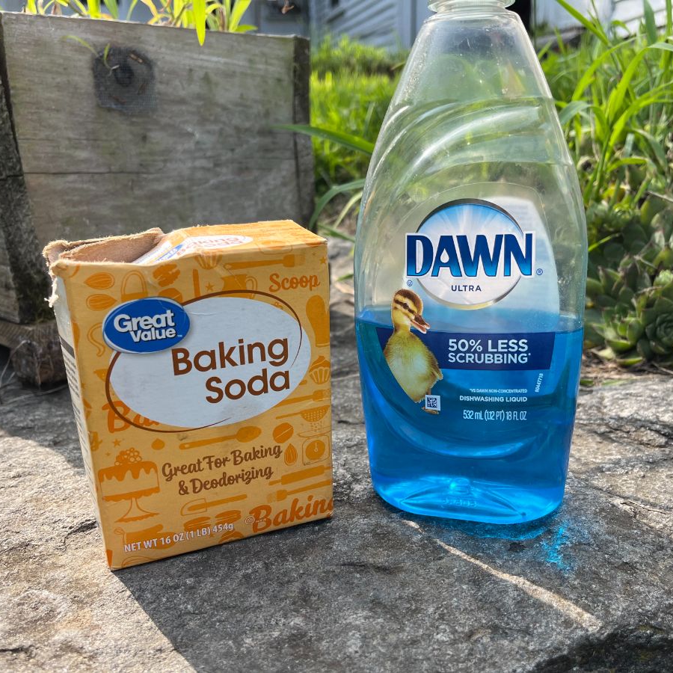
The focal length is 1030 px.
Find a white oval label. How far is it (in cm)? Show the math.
Position in the image: (217, 365)
Opposite edges: (117, 395), (306, 336)
Size in pixels = √((306 - 117)² + (395 - 336)²) = 198 px
Actual size ≈ 8.6 cm
Depth = focal length × actual size / size in pixels = 1030 × 8.6 / 198 = 44.7 cm
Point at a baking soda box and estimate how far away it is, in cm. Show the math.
Position in the image: (199, 383)
Opposite edges: (191, 229), (207, 544)
Size in pixels = √((207 - 191)² + (544 - 229)²) = 315 px
Actual size ≈ 13.7 cm
Depth = focal length × actual size / size in pixels = 1030 × 13.7 / 315 = 44.8 cm
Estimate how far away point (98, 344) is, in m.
0.426
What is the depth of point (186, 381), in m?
0.442
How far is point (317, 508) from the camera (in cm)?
48.0
